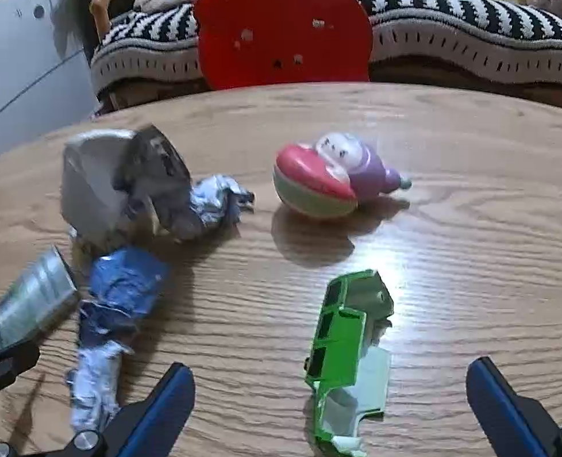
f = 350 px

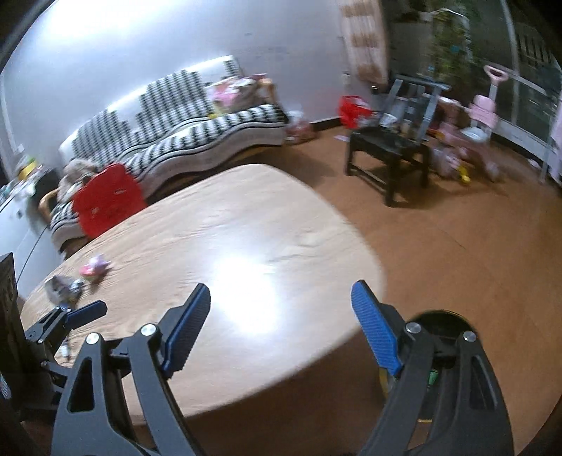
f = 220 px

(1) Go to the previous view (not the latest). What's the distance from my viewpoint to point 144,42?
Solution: 88.9 cm or so.
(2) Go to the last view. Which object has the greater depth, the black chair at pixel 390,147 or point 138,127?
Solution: Point 138,127, by depth.
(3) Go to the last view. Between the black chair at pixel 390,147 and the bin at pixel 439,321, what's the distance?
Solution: Best guess: 86.3 cm.
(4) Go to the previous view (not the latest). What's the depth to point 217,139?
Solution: Depth: 31.3 cm.
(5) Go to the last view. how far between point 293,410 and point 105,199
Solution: The distance is about 106.9 cm.
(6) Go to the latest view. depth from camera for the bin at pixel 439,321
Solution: It's about 35.8 cm away.
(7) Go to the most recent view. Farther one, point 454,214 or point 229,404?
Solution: Point 454,214 sits farther back.
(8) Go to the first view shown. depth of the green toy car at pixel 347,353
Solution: I'd say 12.0 cm.
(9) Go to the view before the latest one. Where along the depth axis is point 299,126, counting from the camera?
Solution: Estimated at 30.7 cm.
